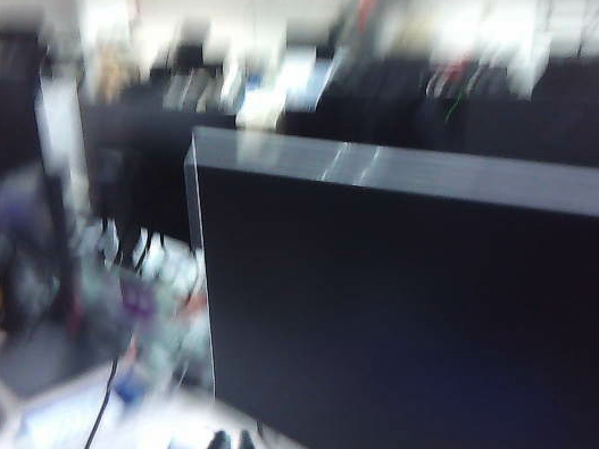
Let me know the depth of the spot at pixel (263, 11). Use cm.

Around 387.7 cm.

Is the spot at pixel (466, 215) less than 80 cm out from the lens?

Yep.

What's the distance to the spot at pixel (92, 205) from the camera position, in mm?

Around 1081 mm.

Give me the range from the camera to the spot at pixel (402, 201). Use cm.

Around 37.8 cm.

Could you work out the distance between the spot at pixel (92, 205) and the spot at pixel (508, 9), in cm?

Around 352.6 cm.

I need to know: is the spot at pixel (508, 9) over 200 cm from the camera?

Yep.

